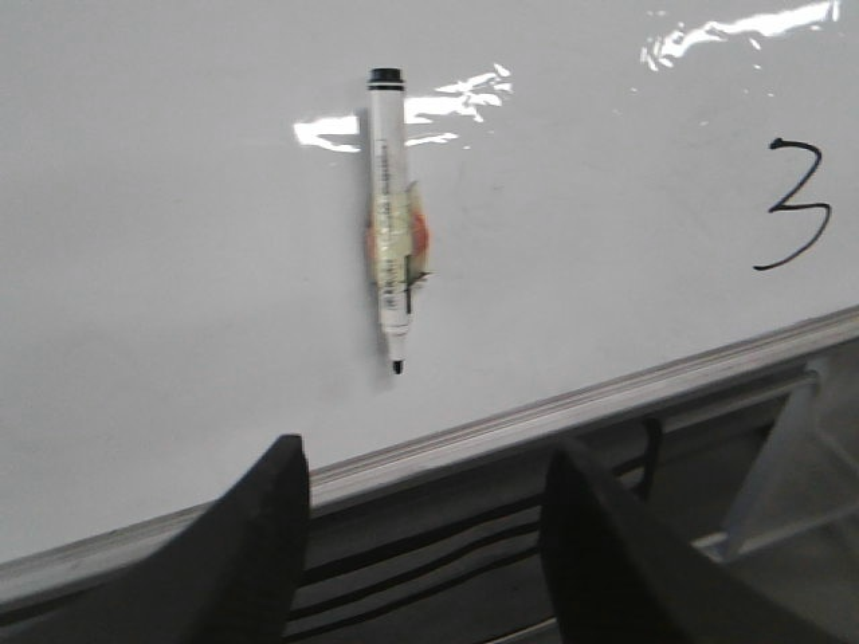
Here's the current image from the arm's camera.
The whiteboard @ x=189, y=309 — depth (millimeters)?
The camera is 300 mm from the whiteboard @ x=189, y=309.
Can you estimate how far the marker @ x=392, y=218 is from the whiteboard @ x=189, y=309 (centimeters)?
They're about 10 cm apart.
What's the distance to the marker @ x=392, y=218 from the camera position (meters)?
Maybe 0.29 m.
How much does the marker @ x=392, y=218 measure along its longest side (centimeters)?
It's 14 cm long.
